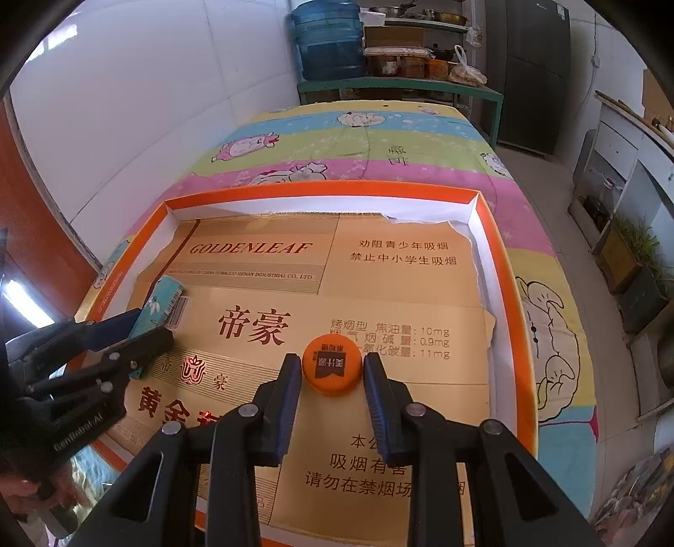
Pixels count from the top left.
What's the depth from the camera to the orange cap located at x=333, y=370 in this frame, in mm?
117 millimetres.
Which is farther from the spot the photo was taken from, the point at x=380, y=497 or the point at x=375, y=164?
Farther: the point at x=375, y=164
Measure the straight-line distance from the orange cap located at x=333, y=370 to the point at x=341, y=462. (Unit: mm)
46 millimetres
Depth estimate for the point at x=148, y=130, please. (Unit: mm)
259 millimetres from the camera.
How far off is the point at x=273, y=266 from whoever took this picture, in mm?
About 178 millimetres.
